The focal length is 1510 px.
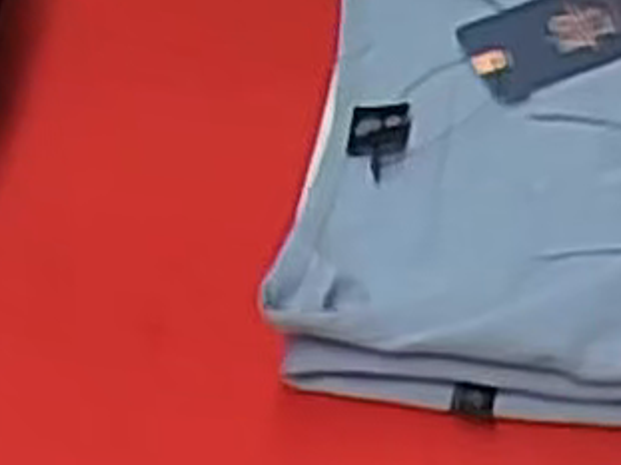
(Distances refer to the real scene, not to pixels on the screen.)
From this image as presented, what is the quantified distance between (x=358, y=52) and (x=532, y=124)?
83 millimetres

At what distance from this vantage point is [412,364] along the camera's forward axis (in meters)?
0.561

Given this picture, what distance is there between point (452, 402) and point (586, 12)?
0.609 ft

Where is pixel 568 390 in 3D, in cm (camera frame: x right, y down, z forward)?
(9.5, 5.8, 55.3)

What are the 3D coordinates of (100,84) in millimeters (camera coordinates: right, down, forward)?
(-90, -64, 667)

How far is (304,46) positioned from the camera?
0.660 metres

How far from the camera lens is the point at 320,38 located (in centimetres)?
66.1

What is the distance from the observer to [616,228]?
0.580 meters

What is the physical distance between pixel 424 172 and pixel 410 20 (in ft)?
0.274

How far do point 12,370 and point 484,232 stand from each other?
0.647 feet

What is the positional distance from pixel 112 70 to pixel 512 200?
19.4 centimetres

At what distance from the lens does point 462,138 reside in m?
0.612

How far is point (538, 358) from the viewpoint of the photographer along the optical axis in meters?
0.550

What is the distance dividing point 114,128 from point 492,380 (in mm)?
205

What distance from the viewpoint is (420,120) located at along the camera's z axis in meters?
0.619

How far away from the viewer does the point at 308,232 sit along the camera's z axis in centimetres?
58.1

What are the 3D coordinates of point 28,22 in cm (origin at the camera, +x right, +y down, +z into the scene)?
(-12.1, -9.0, 66.7)

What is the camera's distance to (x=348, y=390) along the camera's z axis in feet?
1.882
